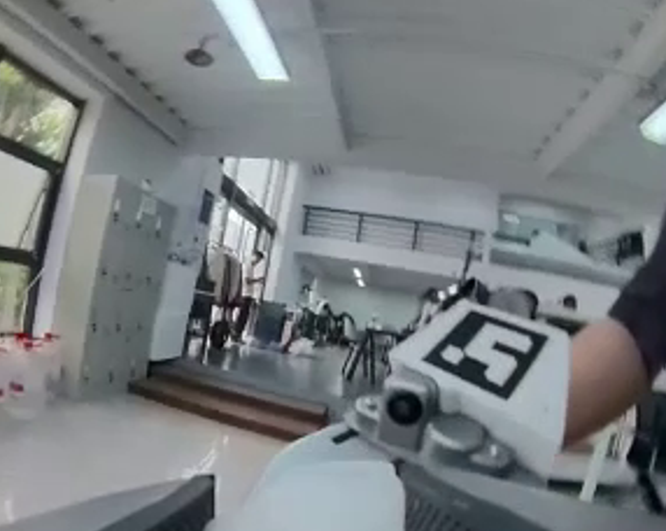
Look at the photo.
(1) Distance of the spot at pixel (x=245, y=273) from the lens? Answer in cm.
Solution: 582.2
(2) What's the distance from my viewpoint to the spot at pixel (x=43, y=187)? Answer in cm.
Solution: 245.4
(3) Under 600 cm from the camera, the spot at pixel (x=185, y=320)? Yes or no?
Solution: yes
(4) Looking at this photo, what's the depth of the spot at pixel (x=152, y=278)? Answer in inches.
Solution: 119.8
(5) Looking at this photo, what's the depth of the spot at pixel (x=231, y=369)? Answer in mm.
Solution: 3695
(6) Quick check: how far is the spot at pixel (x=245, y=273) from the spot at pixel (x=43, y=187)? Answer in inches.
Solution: 142.5
